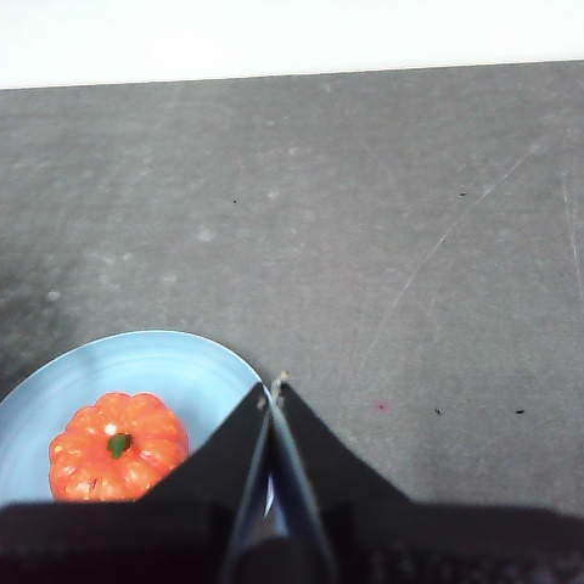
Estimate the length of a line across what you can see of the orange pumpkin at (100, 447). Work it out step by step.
True span ≈ 7.5 cm
Opposite edges: (50, 447), (187, 447)
Apparent span = 187 − 50 = 137 px
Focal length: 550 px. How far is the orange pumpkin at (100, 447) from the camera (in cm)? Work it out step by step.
Distance from the camera = focal length × true span / apparent span = 550 × 7.5 / 137 = 30.1 cm
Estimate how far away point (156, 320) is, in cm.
44.5
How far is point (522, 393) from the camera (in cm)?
37.1
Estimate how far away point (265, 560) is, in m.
0.094
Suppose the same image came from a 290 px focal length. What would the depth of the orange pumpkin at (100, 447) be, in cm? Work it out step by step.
Distance from the camera = focal length × true span / apparent span = 290 × 7.5 / 137 = 15.9 cm
